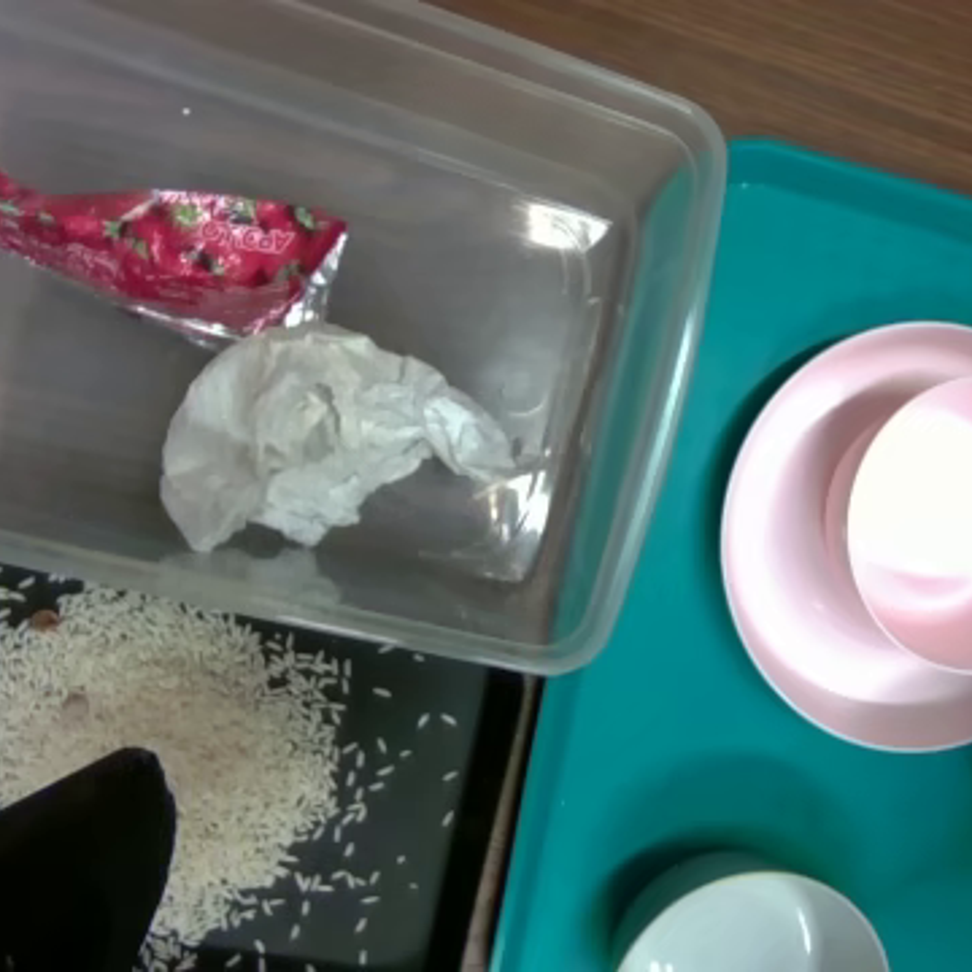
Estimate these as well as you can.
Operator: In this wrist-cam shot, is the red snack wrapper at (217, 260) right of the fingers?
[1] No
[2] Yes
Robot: 1
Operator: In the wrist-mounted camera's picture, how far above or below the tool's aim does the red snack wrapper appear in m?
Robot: Up 0.005 m.
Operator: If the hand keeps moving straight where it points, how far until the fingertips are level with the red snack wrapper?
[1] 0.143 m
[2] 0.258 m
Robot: 2
